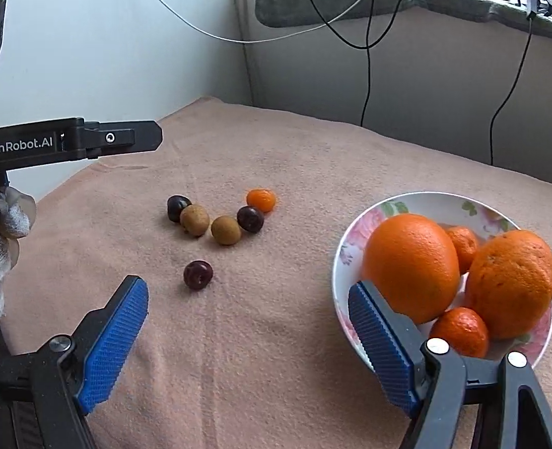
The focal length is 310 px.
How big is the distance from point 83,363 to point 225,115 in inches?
17.83

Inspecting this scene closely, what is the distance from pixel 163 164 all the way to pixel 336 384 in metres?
0.331

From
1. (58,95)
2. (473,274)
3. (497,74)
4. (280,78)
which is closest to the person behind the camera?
(473,274)

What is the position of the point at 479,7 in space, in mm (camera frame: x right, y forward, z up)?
(307, 289, 298)

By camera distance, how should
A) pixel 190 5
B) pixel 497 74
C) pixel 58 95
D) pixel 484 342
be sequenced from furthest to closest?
pixel 190 5, pixel 497 74, pixel 58 95, pixel 484 342

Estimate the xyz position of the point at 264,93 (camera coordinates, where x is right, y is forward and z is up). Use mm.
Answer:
(-22, 618, 276)

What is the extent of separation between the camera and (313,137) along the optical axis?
0.384 metres

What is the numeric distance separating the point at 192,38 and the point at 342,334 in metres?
0.511

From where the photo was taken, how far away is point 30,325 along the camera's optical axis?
0.687 feet

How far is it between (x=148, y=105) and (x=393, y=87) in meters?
0.401

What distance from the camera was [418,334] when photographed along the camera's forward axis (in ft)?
0.275

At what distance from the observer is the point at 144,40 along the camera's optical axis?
382 mm

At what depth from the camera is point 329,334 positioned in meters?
0.200

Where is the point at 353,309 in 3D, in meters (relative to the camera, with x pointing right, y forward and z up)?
(0.030, 0.116, -0.033)

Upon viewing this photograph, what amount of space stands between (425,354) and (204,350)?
16.1 cm

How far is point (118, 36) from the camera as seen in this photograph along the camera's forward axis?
34.0cm

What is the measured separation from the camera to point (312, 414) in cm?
16.2

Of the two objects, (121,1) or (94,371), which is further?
(121,1)

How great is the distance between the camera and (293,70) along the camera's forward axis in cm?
54.1

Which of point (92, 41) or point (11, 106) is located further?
point (92, 41)

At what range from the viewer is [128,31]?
1.149 ft

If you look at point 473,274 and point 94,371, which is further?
point 473,274

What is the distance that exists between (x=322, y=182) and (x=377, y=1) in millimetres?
321
